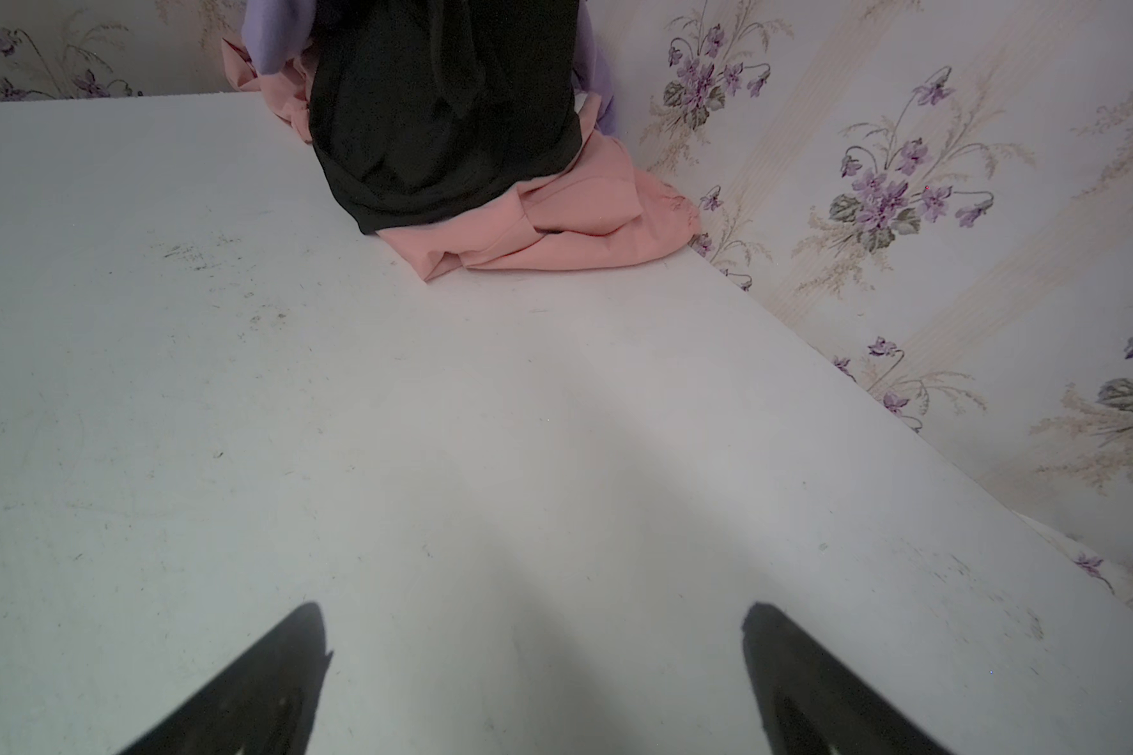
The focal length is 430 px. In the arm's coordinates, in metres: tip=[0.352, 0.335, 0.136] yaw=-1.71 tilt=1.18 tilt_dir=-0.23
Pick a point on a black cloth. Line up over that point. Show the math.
Black cloth: pixel (444, 115)
Spot straight below the gripper: (459, 699)
Offset right in the picture ≈ -0.056 m
Offset up in the picture ≈ 0.317 m
Picture right, in the arm's axes = (cos(yaw), sin(yaw)) = (cos(-1.71), sin(-1.71)) = (-0.139, -0.990)
Picture up, in the arm's axes = (-sin(yaw), cos(yaw)) = (0.990, -0.139)
Move = offset right * picture right + offset up * picture up = -0.056 * (-0.139, -0.990) + 0.317 * (0.990, -0.139) = (0.322, 0.011) m
New position = tip + move = (0.352, 0.335) + (0.322, 0.011) = (0.674, 0.346) m
Distance to move = sqrt(0.322^2 + 0.011^2) = 0.322 m
Lined up already (within 0.02 m)? 0.322 >= 0.02, so no
